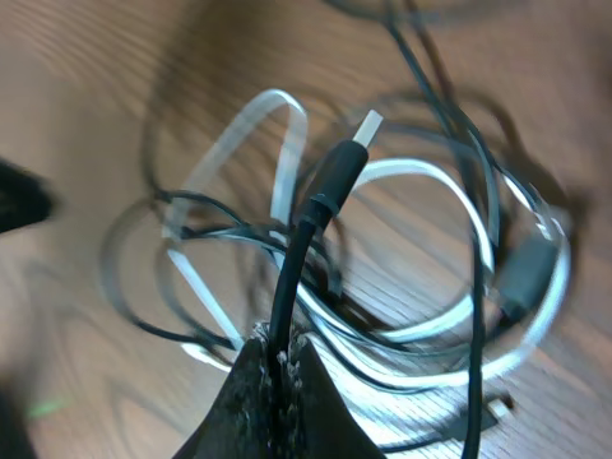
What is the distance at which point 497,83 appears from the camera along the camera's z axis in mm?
199

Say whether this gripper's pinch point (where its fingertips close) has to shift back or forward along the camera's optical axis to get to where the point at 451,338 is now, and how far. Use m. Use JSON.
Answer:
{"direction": "forward", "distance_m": 0.111}

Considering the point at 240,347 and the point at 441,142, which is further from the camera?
the point at 240,347

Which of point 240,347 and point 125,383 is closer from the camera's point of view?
point 240,347

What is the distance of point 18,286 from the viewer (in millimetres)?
460

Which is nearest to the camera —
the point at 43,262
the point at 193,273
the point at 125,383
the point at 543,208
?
the point at 543,208

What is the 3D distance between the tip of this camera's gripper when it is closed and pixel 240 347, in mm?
190

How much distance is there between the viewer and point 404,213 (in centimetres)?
22.0

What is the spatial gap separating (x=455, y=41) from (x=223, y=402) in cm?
20.7

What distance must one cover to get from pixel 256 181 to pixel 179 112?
0.100 metres

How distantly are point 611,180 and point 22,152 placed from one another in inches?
21.75

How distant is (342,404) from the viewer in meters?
0.065

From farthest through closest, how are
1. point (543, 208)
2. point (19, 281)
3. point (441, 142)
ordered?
point (19, 281), point (441, 142), point (543, 208)

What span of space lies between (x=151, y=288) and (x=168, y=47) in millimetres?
197

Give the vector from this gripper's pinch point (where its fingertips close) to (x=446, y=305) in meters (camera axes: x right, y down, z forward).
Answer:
(0.076, 0.002, 0.113)

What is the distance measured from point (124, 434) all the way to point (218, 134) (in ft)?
0.866

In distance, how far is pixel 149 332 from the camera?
326 mm

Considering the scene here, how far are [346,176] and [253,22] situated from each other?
0.694 ft

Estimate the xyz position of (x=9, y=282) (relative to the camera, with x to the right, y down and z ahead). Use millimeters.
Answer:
(-362, 65, 473)

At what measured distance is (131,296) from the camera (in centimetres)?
34.1

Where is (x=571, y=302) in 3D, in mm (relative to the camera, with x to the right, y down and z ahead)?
(111, 31, 182)

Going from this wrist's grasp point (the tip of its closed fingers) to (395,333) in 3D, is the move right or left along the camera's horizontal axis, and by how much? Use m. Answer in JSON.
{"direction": "right", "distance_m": 0.054}

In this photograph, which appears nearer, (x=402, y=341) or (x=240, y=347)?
(x=402, y=341)

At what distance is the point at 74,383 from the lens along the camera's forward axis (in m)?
0.386

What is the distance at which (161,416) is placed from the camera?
31.4 cm

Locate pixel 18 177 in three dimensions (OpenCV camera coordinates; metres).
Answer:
(-0.159, -0.029, 0.215)

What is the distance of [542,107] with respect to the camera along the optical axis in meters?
0.190
